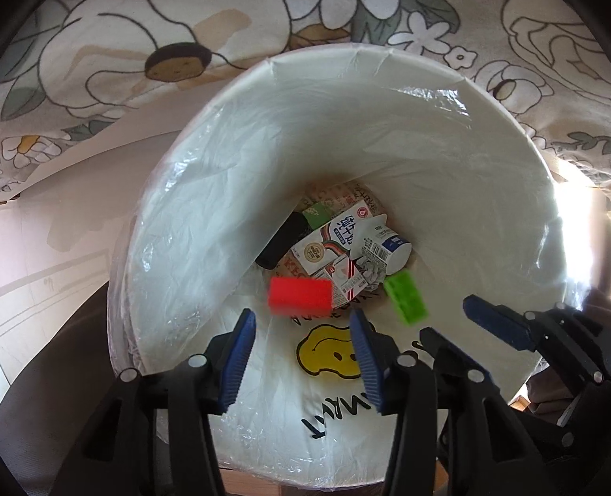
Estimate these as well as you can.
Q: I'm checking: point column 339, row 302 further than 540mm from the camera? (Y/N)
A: N.
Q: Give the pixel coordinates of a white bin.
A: column 381, row 72
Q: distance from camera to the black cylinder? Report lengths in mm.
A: Maybe 315mm.
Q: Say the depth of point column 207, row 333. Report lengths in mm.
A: Point column 207, row 333 sits about 137mm away.
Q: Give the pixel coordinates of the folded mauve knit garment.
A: I'd need a view that shows the folded mauve knit garment, and this one doesn't.
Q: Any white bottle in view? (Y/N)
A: Y.
